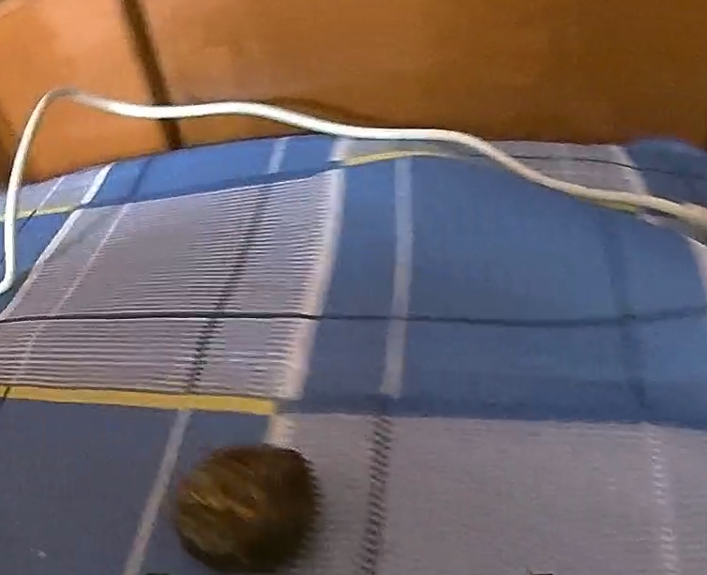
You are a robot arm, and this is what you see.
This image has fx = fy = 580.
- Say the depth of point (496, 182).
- 26.9 centimetres
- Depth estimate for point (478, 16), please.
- 32.7 centimetres
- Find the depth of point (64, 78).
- 37.7 centimetres
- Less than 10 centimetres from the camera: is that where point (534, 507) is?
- No
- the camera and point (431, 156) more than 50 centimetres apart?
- No
